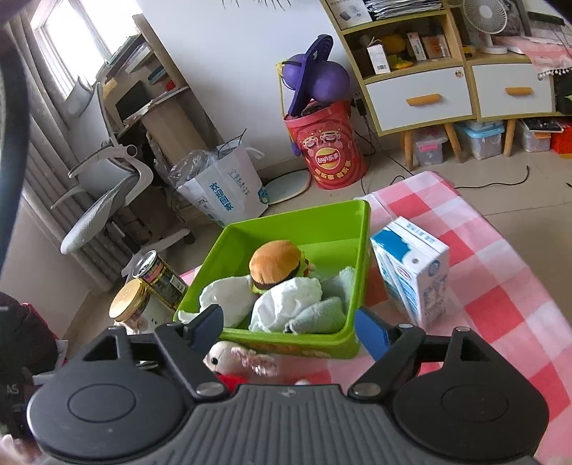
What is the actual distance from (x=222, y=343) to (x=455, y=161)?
1.058 metres

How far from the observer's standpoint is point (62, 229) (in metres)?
1.142

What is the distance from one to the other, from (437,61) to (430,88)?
0.397 ft

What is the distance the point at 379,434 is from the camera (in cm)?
4.1

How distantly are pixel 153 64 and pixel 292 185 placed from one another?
3.581 ft

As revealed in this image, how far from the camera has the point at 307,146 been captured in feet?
3.298

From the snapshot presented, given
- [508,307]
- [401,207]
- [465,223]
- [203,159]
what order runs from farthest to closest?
[203,159] → [401,207] → [465,223] → [508,307]

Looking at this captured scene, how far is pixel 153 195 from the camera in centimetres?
168.5

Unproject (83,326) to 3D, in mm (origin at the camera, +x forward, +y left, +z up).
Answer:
(1322, 1346, -515)

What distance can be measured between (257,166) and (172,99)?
0.612m

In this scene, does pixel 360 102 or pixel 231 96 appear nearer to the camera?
pixel 360 102

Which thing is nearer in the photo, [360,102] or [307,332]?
[307,332]

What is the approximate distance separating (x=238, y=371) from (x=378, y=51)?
92.8 centimetres

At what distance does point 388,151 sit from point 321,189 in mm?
359

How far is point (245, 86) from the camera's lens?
42.81 inches

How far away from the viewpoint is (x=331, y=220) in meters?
0.383

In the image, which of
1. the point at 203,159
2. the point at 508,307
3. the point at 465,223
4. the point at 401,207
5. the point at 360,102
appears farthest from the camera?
the point at 203,159

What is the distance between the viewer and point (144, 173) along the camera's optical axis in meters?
1.072

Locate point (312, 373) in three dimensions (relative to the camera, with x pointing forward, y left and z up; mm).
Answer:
(271, -27, -137)

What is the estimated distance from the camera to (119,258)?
1495 millimetres

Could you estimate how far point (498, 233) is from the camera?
0.898 ft

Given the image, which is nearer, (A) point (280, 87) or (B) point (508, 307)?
(B) point (508, 307)

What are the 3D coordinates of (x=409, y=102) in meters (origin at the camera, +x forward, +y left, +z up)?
(0.728, -0.407, 0.487)
